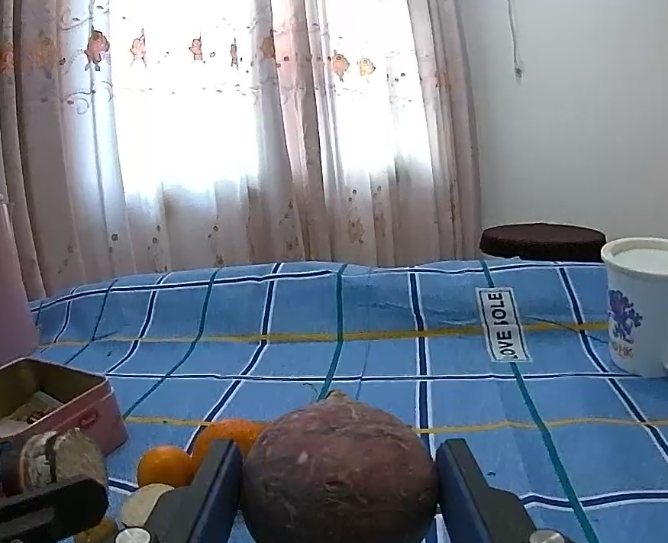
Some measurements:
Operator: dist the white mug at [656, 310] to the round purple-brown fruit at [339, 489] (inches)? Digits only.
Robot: 12.5
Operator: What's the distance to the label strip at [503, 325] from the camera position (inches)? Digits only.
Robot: 16.3
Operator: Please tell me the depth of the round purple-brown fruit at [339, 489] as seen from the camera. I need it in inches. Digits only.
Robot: 3.6
